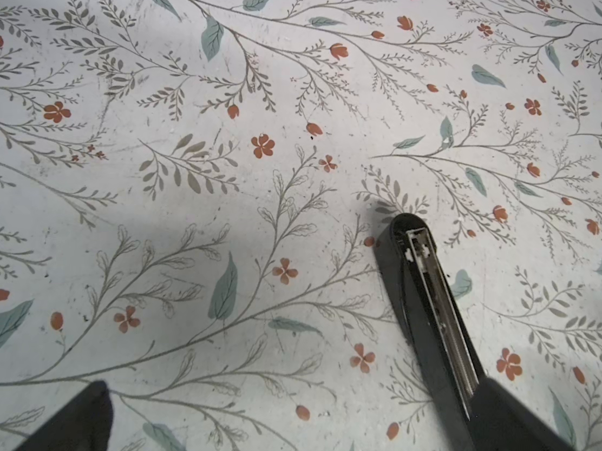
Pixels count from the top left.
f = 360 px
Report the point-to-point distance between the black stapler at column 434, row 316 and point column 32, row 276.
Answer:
21.1 centimeters
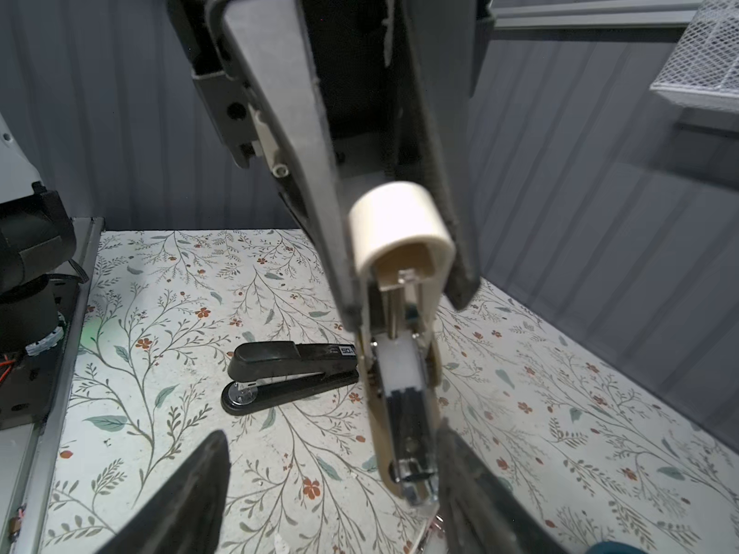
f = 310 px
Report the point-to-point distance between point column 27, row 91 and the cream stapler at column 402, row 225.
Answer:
66.0 centimeters
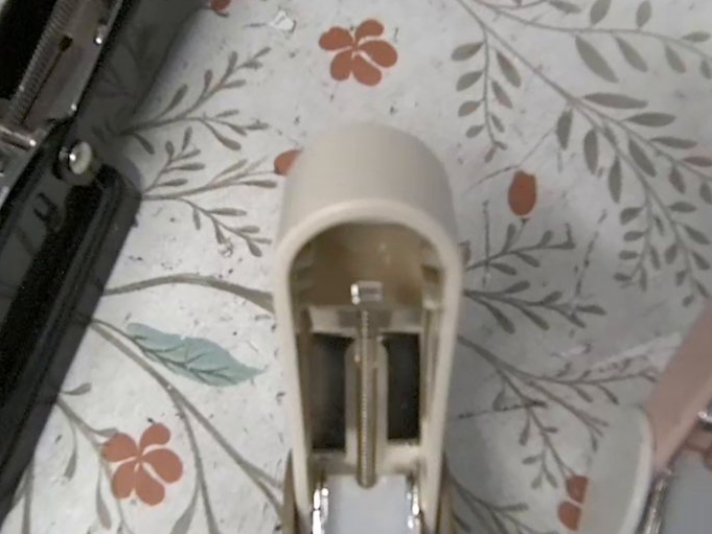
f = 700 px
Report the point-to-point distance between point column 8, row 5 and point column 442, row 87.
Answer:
8.9 centimeters
